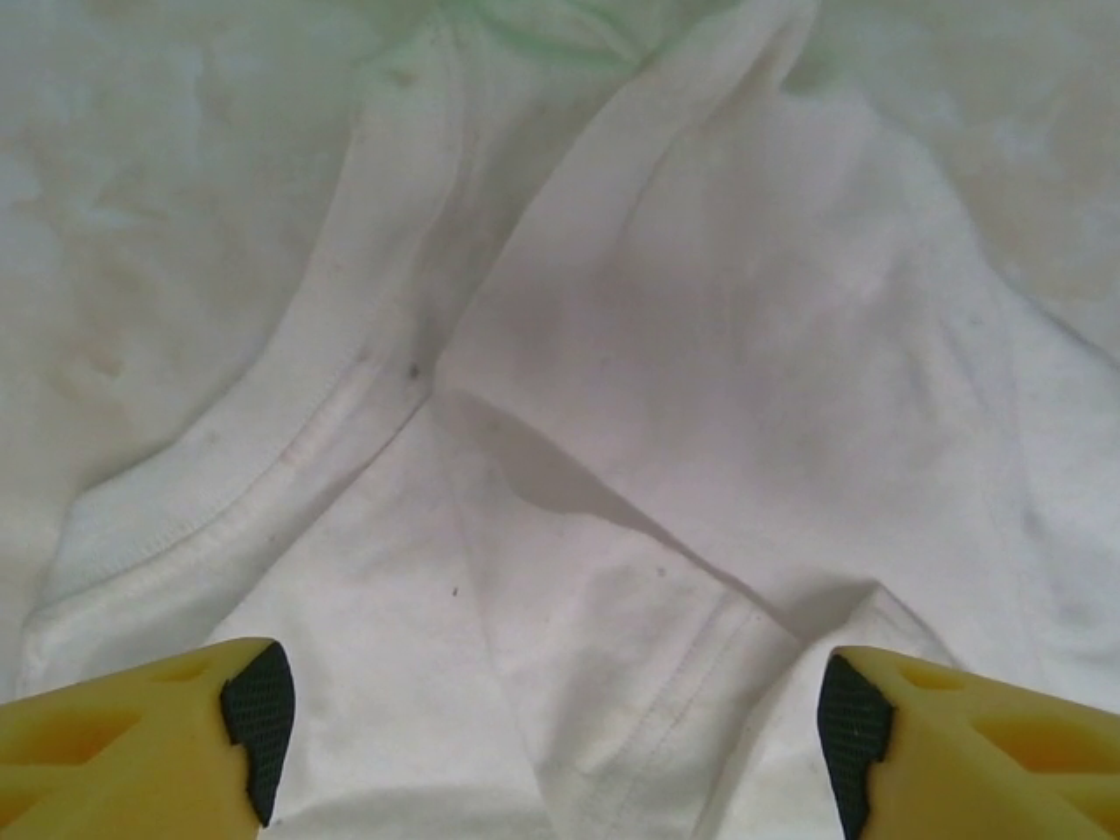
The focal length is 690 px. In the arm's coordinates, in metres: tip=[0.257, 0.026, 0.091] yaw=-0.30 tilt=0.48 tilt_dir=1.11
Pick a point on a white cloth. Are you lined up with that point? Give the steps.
White cloth: at (741, 420)
Going straight down, the gripper lands at: (526, 565)
Offset right in the image ≈ 0.056 m
Offset up in the image ≈ 0.037 m
Image right, in the arm's axes = (cos(yaw), sin(yaw)) = (cos(-0.30), sin(-0.30)) = (0.955, -0.296)
Image up, in the arm's axes = (-sin(yaw), cos(yaw)) = (0.296, 0.955)
Move = offset right × image right + offset up × image up = 0.056 × (0.955, -0.296) + 0.037 × (0.296, 0.955) = (0.064, 0.019) m
Target = tip + move = (0.257, 0.026) + (0.064, 0.019) = (0.321, 0.045) m
Distance to move = √(0.064² + 0.019²) = 0.067 m
Lined up (within 0.02 m)? 0.067 ≥ 0.02, so no
